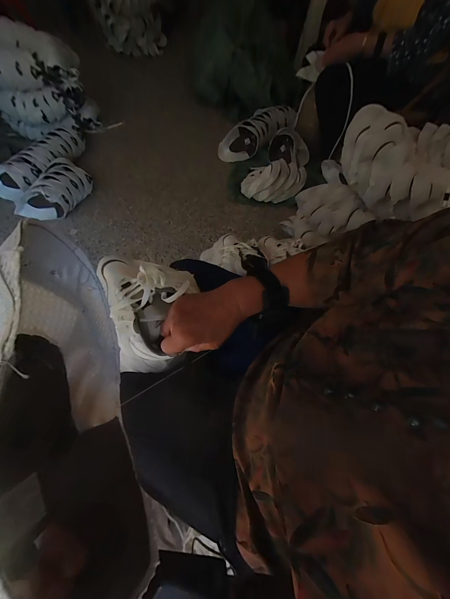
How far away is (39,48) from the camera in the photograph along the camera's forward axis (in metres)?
1.084

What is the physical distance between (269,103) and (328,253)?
2099mm

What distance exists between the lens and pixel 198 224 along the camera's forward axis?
110.3 cm

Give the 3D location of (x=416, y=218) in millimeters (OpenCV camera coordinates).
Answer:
(455, -192, 577)

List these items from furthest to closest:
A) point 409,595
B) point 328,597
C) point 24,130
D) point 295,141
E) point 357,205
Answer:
point 24,130
point 295,141
point 357,205
point 328,597
point 409,595

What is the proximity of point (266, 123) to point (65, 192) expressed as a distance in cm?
103.9

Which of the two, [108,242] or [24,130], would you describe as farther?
[24,130]

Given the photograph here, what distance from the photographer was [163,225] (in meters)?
1.099

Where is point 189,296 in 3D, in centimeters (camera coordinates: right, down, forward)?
(-4.9, -0.5, 34.0)

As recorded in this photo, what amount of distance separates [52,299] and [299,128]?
1388mm

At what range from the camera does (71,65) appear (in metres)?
1.197

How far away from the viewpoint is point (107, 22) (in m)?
1.853

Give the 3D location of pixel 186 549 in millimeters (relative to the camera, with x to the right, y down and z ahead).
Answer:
(-73, 469, 455)

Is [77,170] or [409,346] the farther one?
[77,170]

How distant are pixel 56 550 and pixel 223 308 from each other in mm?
237

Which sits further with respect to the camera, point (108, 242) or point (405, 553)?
point (108, 242)

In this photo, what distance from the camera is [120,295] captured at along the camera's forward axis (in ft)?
1.204

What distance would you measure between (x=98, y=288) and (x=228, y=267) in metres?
0.589

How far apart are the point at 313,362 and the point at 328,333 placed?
0.116 ft

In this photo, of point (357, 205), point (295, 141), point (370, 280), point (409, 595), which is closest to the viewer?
point (409, 595)

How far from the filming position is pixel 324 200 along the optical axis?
0.728 m

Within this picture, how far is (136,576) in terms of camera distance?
0.466 feet

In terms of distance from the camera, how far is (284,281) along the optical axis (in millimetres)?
330
